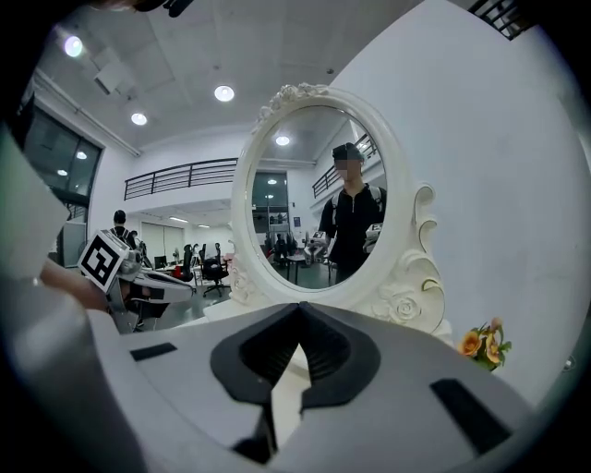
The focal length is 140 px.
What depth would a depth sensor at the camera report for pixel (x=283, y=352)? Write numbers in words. Eighty-two millimetres.
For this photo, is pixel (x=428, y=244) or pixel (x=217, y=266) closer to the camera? Pixel (x=428, y=244).
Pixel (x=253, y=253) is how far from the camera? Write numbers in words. Four hundred sixty-three millimetres.
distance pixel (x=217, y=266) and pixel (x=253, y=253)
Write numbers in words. Three thousand thirty-one millimetres.
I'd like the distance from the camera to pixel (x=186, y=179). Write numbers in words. Three thousand four hundred five millimetres.
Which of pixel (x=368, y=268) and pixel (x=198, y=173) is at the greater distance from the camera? Pixel (x=198, y=173).
